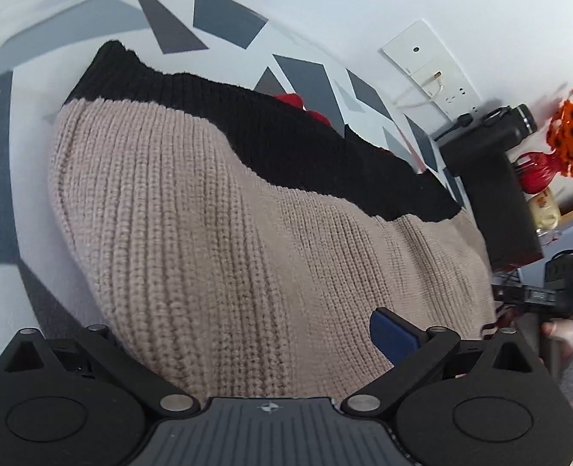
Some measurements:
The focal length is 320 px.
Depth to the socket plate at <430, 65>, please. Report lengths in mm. 479 millimeters
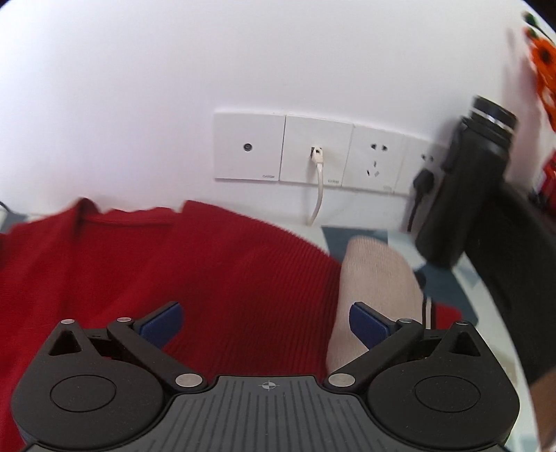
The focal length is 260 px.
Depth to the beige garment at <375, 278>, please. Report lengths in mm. 202 millimeters
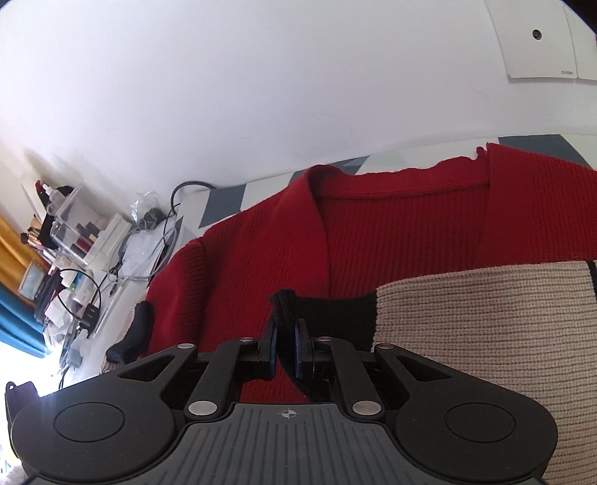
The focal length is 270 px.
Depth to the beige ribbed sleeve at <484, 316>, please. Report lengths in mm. 115 millimeters
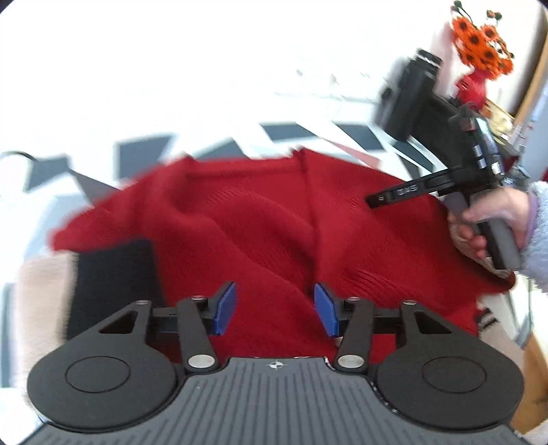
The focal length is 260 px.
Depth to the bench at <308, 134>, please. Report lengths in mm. 482 millimeters
